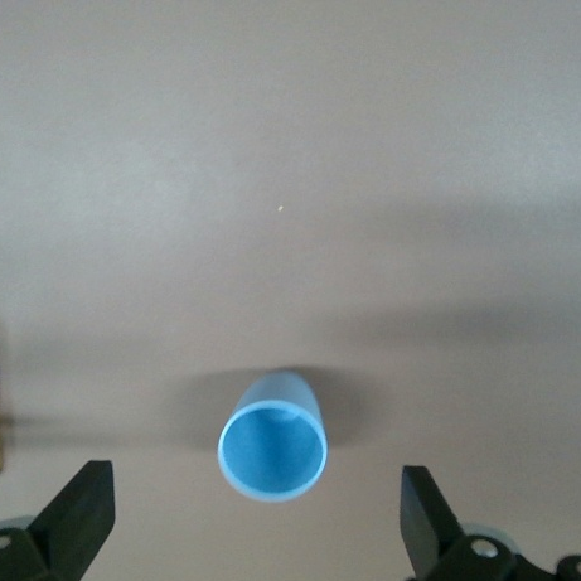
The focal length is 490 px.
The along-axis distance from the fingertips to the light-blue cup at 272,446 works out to 26.1 cm.
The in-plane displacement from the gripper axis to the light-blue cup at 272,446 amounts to 0.4 cm to the left and 8.4 cm down.
